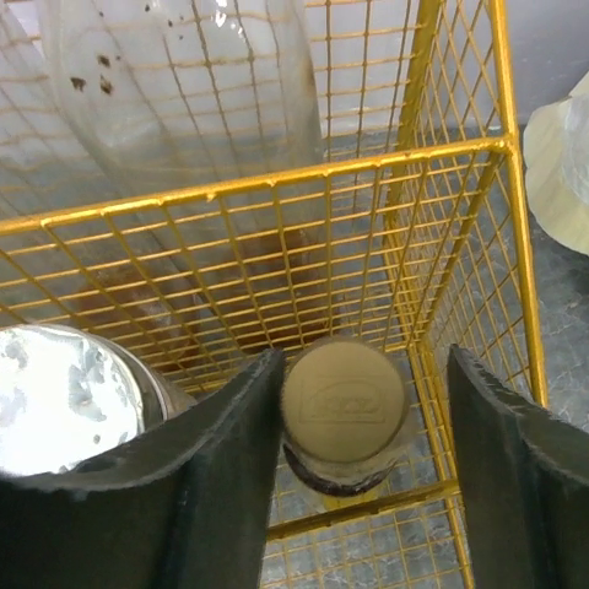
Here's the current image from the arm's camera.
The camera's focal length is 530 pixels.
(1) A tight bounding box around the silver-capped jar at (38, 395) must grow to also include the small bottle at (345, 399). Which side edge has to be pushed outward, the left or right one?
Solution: Right
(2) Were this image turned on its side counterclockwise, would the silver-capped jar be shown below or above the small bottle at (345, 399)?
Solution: Below
